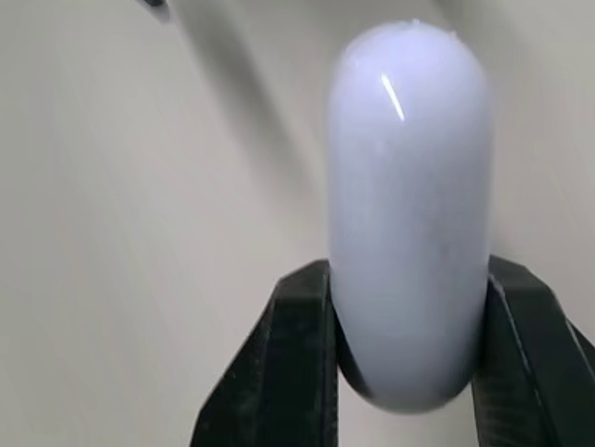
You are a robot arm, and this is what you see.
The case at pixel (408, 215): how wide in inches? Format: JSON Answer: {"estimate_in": 0.8}
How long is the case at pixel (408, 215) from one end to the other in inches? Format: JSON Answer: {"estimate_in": 1.9}
